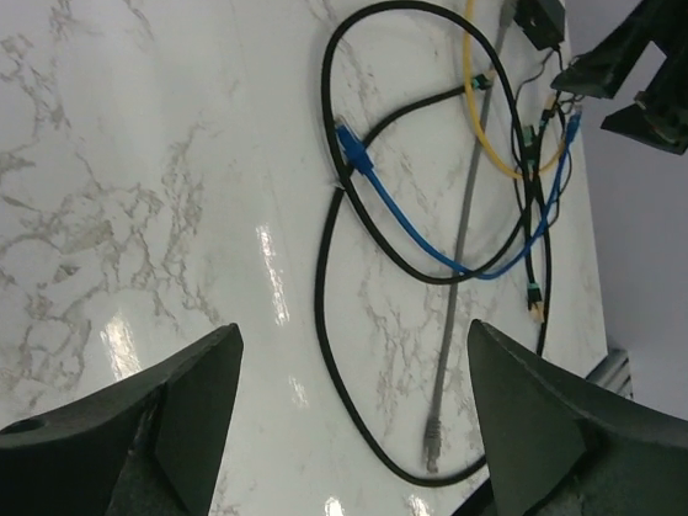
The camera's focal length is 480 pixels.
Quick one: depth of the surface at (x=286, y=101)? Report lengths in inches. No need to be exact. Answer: 13
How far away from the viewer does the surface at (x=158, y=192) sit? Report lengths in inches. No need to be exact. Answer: 10
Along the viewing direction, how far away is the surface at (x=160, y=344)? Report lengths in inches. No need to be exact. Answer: 10
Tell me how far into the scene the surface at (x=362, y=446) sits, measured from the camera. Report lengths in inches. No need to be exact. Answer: 14
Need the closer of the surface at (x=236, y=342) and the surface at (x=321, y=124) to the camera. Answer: surface at (x=236, y=342)
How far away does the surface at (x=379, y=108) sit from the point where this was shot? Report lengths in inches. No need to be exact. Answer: 15
